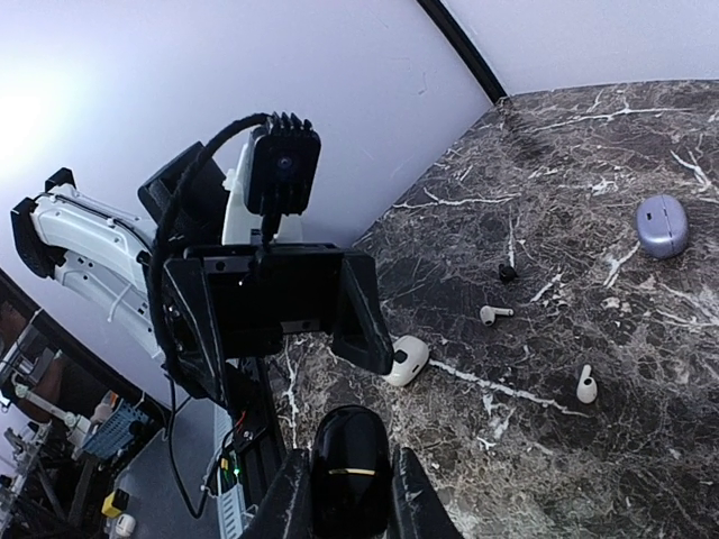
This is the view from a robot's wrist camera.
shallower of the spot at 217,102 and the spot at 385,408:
the spot at 385,408
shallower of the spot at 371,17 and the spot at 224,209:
the spot at 224,209
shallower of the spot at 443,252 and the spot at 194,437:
the spot at 443,252
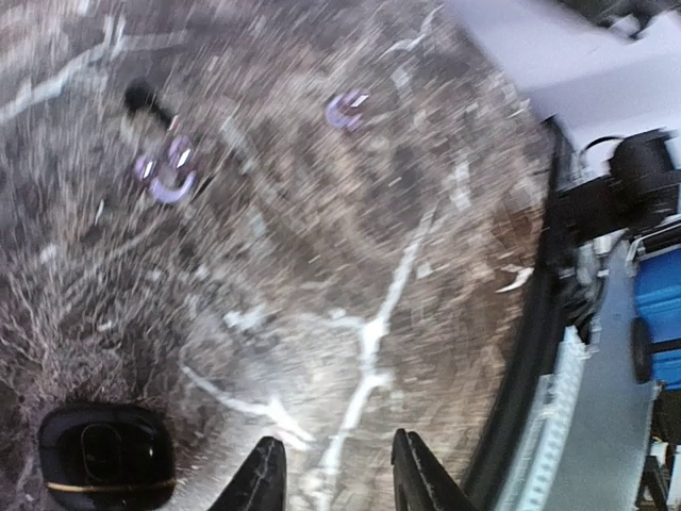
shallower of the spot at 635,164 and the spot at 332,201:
the spot at 332,201
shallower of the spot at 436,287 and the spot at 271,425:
the spot at 271,425
